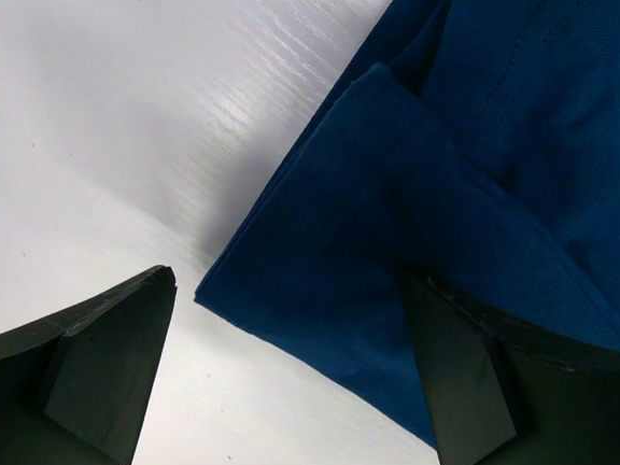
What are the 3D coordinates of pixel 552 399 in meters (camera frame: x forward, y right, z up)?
(0.062, 0.036, -0.025)

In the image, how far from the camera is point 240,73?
0.441 feet

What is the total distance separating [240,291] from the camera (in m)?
0.15

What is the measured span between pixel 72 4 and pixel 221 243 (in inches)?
3.75

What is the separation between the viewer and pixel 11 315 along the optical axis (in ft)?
0.69

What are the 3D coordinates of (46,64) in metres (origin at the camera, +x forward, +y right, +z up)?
(0.146, -0.093, 0.060)

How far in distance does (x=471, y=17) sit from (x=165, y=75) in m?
0.10

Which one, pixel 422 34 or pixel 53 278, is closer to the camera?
pixel 422 34

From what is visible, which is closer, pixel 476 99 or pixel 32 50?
pixel 476 99

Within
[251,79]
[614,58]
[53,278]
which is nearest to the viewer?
[614,58]

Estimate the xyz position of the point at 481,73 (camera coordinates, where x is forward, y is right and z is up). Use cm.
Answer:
(11.6, 4.7, 4.4)

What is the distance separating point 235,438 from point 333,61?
0.621ft

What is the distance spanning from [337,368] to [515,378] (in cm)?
10.3

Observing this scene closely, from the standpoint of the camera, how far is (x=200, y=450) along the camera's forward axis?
22.9cm

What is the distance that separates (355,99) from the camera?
0.12 meters

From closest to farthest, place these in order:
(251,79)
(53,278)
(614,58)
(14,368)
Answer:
(14,368), (614,58), (251,79), (53,278)

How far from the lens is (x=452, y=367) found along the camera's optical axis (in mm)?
104

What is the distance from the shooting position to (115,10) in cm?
13.3

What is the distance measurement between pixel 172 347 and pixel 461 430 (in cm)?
14.0

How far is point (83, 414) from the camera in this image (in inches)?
3.54

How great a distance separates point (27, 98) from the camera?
153mm

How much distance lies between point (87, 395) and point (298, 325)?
8.0 centimetres
